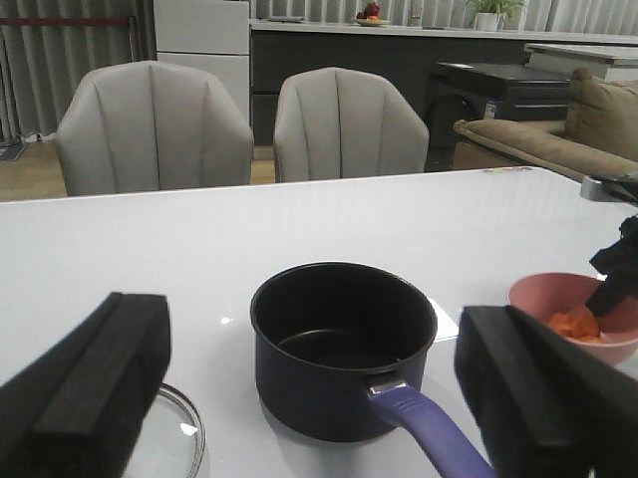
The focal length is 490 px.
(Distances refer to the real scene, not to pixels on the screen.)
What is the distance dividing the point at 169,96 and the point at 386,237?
0.828m

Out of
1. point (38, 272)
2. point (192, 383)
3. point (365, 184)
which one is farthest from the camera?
point (365, 184)

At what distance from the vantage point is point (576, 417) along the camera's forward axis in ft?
0.257

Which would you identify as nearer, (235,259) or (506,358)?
(506,358)

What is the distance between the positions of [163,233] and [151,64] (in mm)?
763

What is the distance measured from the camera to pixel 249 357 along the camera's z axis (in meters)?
0.506

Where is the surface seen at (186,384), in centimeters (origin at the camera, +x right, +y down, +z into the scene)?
(-12.6, 16.0, 46.7)

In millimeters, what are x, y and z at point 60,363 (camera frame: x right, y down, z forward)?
(-44, 25, 83)

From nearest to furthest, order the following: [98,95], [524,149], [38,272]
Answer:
[38,272] → [98,95] → [524,149]

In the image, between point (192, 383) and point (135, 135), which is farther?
point (135, 135)

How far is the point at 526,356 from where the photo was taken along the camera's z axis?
92 millimetres

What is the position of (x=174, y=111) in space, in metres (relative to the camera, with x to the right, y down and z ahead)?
(-0.394, -0.288, 1.332)

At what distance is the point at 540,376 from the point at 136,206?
0.841 m

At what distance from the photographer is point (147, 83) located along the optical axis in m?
1.318

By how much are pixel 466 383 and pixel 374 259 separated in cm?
62.0

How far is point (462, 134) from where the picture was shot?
195.7 cm

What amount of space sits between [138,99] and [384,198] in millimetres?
757

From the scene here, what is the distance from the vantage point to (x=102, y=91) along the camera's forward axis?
1251 millimetres

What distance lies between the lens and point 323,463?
391mm

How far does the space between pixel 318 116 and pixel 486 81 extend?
3.419 ft

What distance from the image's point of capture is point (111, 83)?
1.266 m

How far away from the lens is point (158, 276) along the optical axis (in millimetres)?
643
